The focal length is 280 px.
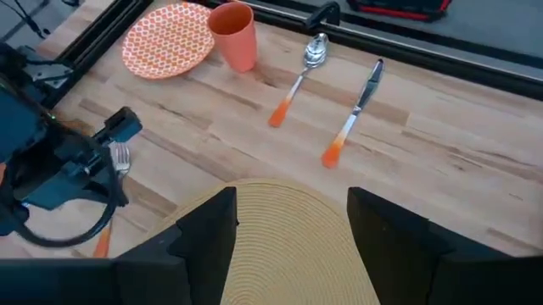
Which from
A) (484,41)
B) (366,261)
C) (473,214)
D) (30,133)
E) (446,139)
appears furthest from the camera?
(484,41)

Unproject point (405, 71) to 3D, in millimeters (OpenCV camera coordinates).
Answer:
(236, -144, 482)

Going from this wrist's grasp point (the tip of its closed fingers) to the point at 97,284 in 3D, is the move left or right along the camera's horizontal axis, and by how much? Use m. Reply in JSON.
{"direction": "left", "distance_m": 0.033}

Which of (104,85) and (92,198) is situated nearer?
(92,198)

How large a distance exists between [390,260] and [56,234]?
0.542 metres

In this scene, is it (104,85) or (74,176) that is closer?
(74,176)

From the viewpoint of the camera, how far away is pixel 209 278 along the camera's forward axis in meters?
0.072

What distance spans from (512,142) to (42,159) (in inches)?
23.32

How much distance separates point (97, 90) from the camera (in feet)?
1.880

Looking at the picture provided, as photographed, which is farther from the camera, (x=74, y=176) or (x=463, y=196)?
(x=463, y=196)

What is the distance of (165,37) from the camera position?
0.597m

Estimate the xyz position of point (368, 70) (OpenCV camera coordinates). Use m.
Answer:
(0.176, -0.149, 0.494)

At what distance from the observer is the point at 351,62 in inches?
19.98

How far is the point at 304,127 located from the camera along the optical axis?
0.465m

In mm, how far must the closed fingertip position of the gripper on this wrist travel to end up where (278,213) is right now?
309

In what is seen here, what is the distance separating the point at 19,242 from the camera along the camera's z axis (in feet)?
1.482

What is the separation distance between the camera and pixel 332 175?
0.423m

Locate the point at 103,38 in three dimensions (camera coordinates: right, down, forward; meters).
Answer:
(-0.377, -0.261, 0.620)

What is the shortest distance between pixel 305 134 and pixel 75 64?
520mm

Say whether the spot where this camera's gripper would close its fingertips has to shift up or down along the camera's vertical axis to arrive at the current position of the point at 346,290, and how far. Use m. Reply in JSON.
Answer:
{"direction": "down", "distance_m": 0.157}

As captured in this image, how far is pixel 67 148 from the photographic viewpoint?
27.3 cm

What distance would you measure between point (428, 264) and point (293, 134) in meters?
0.404

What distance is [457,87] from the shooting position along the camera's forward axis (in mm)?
454

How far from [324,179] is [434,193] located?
155 mm

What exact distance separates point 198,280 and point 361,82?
1.589ft

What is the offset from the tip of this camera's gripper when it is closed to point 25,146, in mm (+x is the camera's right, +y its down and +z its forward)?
(-243, -25, 152)

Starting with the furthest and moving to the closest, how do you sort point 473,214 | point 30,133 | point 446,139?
1. point 446,139
2. point 473,214
3. point 30,133
